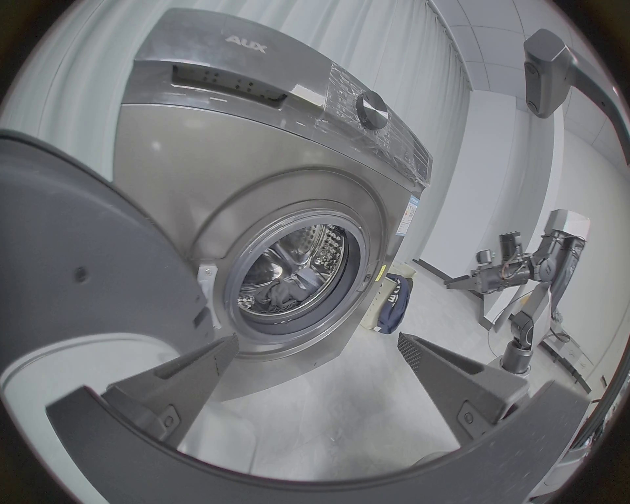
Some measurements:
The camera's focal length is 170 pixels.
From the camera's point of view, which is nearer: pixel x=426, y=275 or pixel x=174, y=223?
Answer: pixel x=174, y=223
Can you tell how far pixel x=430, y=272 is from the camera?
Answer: about 217.8 centimeters
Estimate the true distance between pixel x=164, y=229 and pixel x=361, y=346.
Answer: about 90.3 centimeters
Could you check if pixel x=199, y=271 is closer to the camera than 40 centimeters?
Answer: yes
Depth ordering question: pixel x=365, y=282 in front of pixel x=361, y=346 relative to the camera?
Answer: yes
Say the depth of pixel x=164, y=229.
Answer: about 14.7 centimeters
